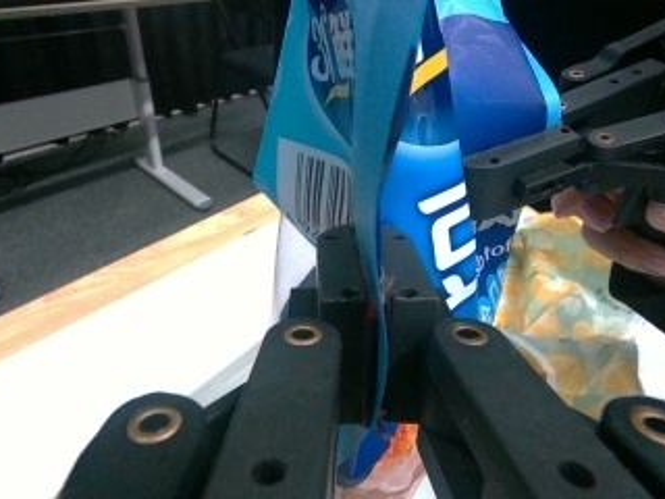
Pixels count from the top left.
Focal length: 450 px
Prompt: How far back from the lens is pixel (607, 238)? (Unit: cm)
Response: ~21.8 cm.

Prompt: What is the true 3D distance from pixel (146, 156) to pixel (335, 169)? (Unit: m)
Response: ~1.909 m.

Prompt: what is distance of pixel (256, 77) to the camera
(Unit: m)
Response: ~1.688 m.

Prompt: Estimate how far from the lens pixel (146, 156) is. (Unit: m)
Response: ~1.847 m.

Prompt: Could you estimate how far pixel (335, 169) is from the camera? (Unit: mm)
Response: ~139 mm.

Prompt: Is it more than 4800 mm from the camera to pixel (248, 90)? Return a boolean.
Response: False

